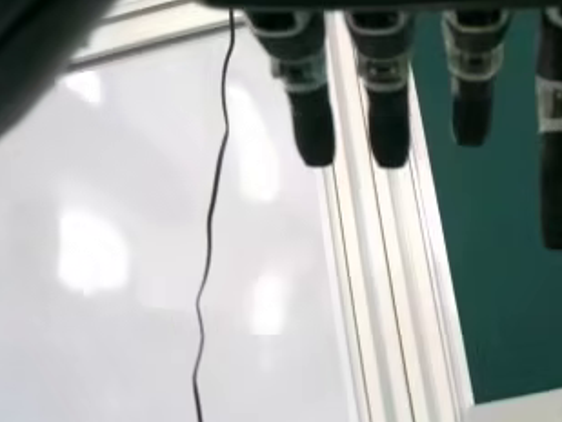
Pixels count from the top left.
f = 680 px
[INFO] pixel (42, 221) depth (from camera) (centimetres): 77.8
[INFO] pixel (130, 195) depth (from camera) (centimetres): 75.6
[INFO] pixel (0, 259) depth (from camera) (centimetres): 78.1
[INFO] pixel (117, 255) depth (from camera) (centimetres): 74.0
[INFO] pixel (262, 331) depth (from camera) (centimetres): 67.5
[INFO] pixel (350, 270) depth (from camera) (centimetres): 66.9
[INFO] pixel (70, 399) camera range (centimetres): 70.9
